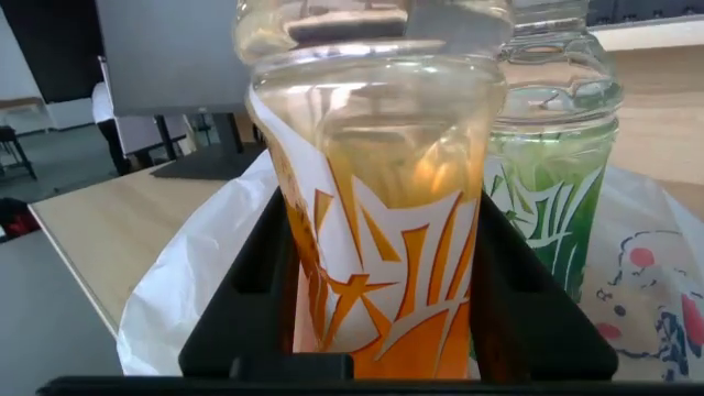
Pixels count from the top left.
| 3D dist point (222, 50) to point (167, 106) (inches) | 5.2 |
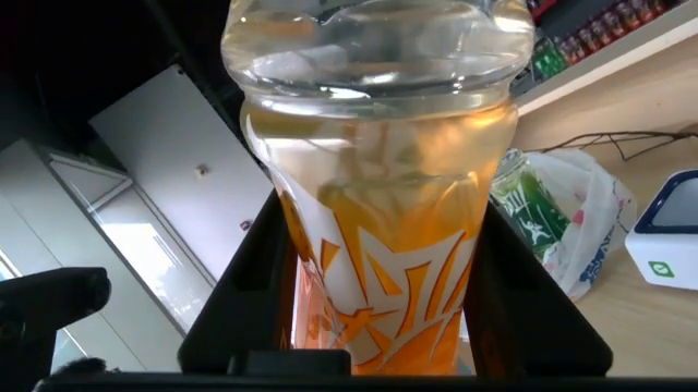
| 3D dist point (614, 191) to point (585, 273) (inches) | 3.3 |
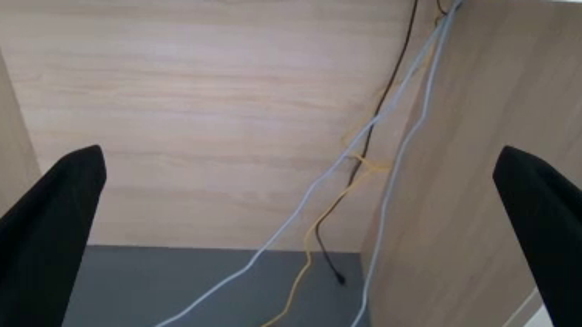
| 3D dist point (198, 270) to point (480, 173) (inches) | 25.4 |
